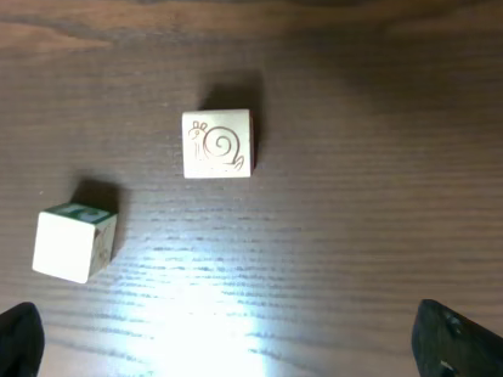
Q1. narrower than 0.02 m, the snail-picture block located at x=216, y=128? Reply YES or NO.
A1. NO

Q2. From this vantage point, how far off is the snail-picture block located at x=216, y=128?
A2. 0.17 m

